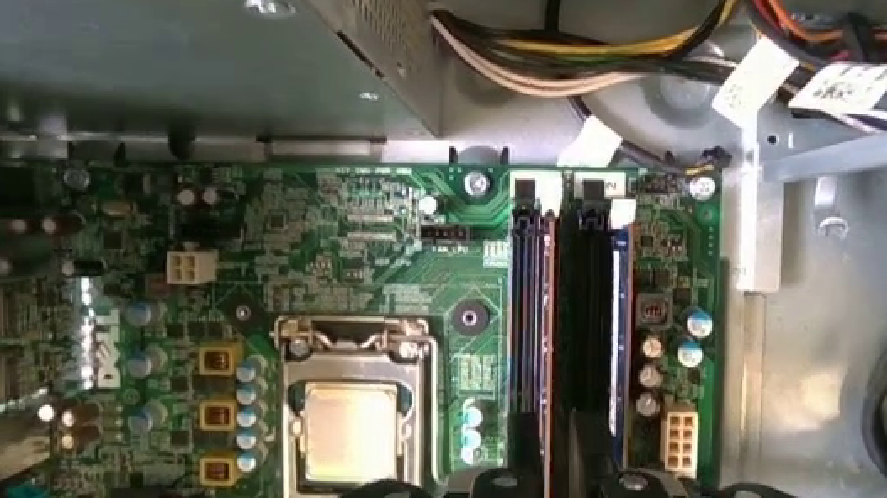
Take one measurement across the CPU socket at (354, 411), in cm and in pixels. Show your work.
True size ≈ 4.8 cm
Edge pixels: (284, 415), (432, 408)
Size in pixels = √((432 − 284)² + (415 − 408)²) = 148 px
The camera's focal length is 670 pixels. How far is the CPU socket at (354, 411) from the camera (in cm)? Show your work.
Distance = focal length × true size / size in pixels = 670 × 4.8 / 148 = 21.7 cm
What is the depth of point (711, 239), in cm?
21.5
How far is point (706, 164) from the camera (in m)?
0.211
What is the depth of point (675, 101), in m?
0.223
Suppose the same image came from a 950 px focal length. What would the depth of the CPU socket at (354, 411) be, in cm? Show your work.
Distance = focal length × true size / size in pixels = 950 × 4.8 / 148 = 30.8 cm
